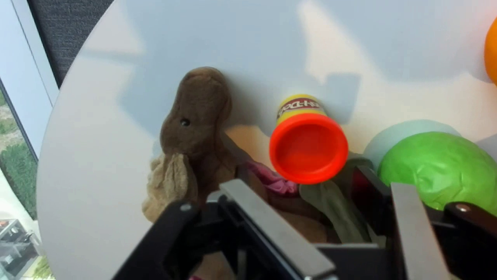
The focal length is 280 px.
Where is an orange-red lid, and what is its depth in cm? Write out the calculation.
Location: (308, 142)
Edge pixels: (269, 148), (348, 148)
Apparent size = 348 − 269 = 79 px
Physical size ≈ 5.4 cm
Depth = focal length × physical size ÷ apparent size = 280 × 5.4 ÷ 79 = 19.1 cm
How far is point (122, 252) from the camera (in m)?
0.352
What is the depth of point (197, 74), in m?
0.183
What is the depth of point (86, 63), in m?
0.231
